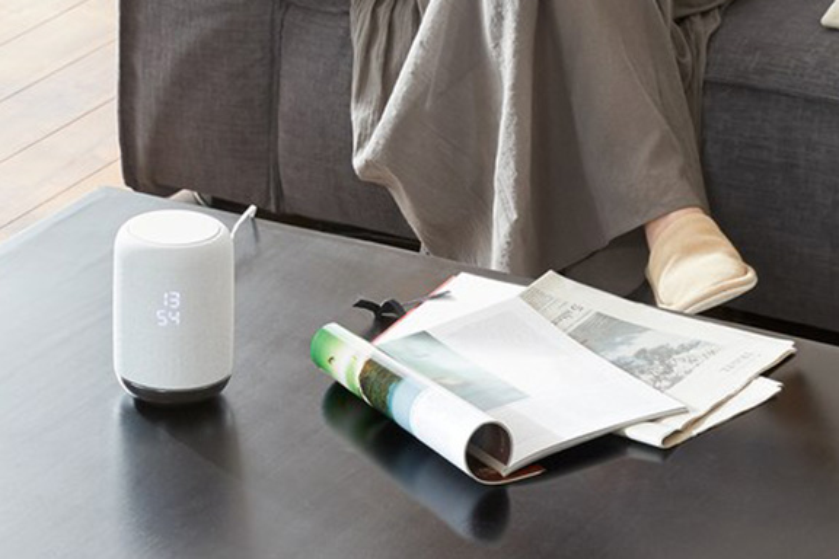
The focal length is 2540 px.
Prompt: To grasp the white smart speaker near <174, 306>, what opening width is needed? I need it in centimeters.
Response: 10.4 cm

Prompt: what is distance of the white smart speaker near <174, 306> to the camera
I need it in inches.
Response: 88.1 in

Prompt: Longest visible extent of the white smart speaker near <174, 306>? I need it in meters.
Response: 0.170 m

